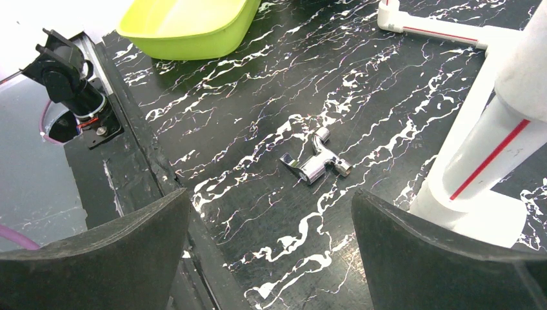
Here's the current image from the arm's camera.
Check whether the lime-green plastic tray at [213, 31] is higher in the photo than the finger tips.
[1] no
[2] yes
[2] yes
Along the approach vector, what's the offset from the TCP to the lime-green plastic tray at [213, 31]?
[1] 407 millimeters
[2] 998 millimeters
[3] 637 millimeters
[1] 407 millimeters
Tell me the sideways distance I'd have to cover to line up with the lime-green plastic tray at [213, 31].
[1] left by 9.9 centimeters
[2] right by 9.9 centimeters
[1] left by 9.9 centimeters
